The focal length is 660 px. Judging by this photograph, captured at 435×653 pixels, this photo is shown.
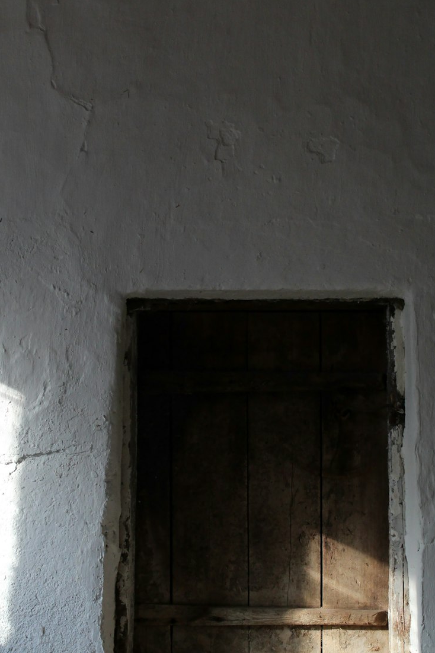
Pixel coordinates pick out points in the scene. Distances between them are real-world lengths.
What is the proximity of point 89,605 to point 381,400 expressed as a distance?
38.5 inches

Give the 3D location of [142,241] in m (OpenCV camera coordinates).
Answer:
(-0.20, -0.23, 1.75)

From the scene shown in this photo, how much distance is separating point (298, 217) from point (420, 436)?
649 mm

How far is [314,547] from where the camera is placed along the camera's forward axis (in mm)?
1923

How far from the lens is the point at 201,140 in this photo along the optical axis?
1.78 metres

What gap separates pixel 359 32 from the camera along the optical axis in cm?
178

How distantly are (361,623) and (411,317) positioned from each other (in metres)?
0.90

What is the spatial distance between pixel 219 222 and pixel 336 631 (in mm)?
1212

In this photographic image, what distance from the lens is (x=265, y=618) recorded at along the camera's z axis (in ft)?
6.21

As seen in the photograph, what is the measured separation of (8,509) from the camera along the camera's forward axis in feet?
5.65

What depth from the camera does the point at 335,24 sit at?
70.5 inches

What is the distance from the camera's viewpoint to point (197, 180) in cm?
177

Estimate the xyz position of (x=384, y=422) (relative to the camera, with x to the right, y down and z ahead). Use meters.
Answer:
(0.49, 0.28, 1.93)

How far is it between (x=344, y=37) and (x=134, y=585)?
64.8 inches

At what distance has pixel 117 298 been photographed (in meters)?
1.75

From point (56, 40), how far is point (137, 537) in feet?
4.68

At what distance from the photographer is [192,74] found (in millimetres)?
1798

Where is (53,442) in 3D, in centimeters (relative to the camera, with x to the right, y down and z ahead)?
(-42, 30, 172)
